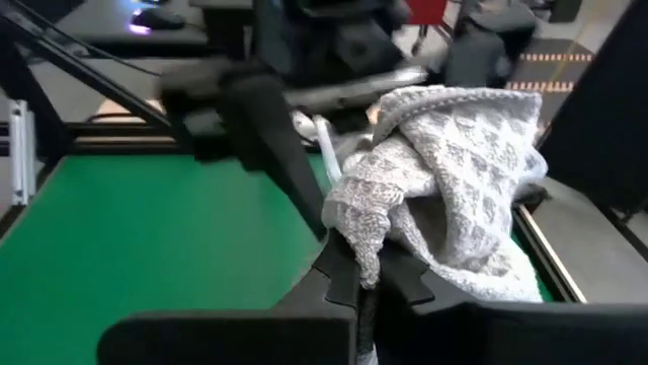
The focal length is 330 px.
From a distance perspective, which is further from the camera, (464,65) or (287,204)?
(287,204)

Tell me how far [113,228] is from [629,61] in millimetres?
1939

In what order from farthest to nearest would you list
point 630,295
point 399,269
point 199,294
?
1. point 630,295
2. point 199,294
3. point 399,269

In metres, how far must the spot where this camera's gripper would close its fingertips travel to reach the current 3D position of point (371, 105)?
0.10

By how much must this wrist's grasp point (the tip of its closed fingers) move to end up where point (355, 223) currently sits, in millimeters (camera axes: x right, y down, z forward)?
(-3, -8, -23)

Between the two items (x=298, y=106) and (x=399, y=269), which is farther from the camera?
(x=298, y=106)

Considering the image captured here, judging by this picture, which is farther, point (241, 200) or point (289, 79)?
point (241, 200)

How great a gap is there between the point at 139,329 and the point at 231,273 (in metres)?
0.41

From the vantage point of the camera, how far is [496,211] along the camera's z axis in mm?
101

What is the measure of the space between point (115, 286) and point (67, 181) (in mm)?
233

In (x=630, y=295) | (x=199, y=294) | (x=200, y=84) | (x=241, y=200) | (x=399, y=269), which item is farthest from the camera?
(x=630, y=295)

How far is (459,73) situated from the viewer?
15.2 cm

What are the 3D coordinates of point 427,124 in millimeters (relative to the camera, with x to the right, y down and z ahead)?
(30, -18, 99)

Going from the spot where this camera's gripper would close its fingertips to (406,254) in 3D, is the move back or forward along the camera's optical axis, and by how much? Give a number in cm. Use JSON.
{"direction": "back", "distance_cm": 2.7}

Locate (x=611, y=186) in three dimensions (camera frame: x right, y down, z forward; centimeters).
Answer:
(145.1, 1.3, 166.3)

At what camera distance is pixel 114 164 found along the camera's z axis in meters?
0.55

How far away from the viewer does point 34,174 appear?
1.618 ft

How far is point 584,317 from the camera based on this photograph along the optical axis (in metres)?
0.03

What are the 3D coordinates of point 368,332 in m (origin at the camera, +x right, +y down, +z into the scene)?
(0.010, 0.038, 0.083)

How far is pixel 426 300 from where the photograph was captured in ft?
0.20

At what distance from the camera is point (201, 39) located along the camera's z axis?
2.586 feet

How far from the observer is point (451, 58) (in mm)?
151

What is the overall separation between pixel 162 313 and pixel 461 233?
8.2 cm

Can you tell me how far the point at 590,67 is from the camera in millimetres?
1496

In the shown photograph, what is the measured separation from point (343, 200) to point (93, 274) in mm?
448

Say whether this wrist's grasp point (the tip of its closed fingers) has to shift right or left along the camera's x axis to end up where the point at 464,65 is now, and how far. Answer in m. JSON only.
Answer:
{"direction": "right", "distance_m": 0.053}

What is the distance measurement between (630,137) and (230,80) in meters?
2.01
